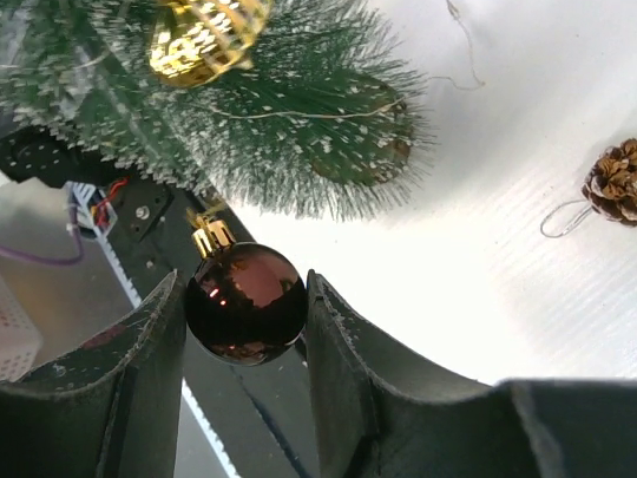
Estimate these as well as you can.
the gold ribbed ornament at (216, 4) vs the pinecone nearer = the gold ribbed ornament
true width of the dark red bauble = 3.4 cm
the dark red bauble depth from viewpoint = 12.6 cm
